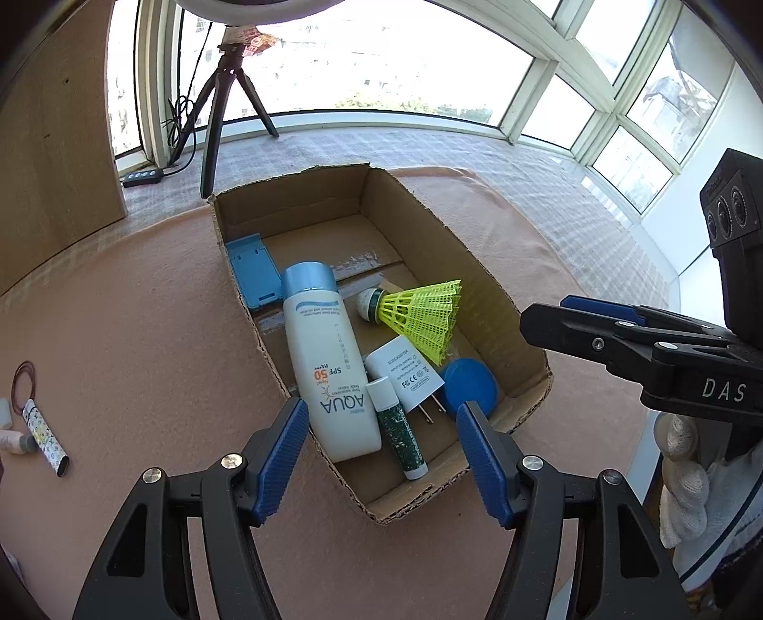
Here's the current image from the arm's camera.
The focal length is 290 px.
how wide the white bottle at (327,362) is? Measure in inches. Around 1.7 in.
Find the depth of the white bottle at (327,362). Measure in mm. Around 180 mm.
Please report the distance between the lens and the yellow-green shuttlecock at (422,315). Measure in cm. Around 20.7 cm.
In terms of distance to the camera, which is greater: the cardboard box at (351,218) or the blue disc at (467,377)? The cardboard box.
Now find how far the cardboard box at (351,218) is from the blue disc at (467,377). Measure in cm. Around 20.4 cm.
